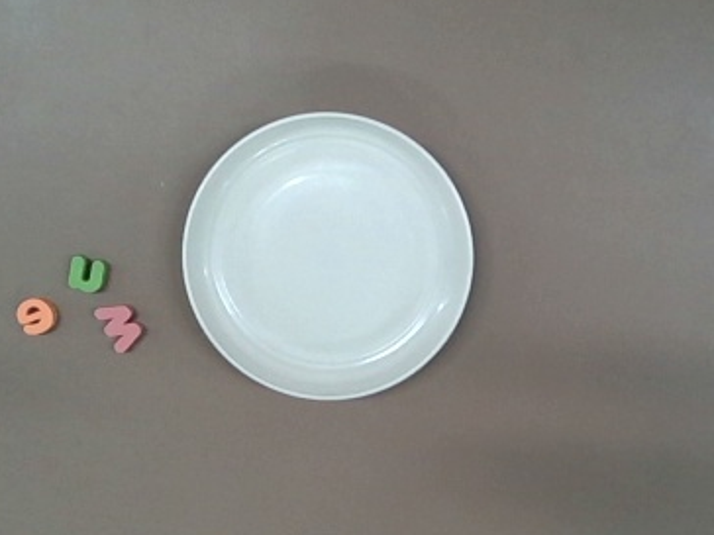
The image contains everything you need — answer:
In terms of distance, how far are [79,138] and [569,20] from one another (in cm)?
34.7

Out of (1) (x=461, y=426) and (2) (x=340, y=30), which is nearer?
(2) (x=340, y=30)

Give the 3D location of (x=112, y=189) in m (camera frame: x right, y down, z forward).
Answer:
(-0.171, -0.054, 0.542)

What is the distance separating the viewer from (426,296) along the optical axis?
53.6cm

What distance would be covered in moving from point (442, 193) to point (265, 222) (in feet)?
0.409

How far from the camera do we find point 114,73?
20.91 inches

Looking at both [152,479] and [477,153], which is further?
[152,479]

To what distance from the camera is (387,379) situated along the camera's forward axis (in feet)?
1.762

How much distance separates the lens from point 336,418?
56.0 cm

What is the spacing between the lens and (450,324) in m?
0.527

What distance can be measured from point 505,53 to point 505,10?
0.093ft

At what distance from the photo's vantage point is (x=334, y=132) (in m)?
0.519

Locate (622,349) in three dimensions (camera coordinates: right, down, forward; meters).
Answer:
(0.195, 0.061, 0.548)

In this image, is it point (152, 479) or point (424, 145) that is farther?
point (152, 479)

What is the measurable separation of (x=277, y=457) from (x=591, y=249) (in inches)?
10.90

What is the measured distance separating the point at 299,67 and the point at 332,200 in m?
0.093

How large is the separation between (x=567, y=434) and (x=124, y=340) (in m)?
0.333

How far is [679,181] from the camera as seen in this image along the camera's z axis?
0.531 metres

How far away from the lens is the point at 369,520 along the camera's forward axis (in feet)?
1.870

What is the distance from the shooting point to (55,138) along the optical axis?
21.18 inches

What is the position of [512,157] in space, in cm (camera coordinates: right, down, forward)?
(10.9, -7.7, 53.2)
